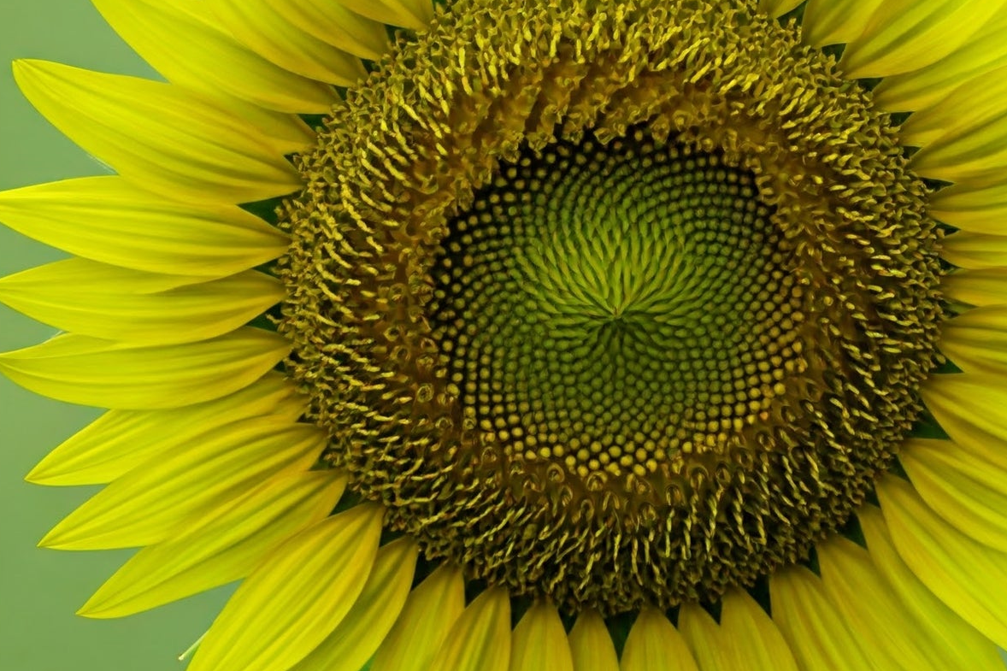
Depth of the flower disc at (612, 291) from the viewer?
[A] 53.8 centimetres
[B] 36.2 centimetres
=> [A]
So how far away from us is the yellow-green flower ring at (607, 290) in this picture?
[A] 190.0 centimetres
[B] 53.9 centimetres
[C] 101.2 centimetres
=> [B]
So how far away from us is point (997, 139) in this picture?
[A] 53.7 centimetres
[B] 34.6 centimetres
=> [A]
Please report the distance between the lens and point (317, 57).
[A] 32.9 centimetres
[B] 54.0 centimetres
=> [B]
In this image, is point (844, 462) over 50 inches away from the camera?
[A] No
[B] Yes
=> [A]
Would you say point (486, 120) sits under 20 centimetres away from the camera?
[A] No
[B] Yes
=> [A]
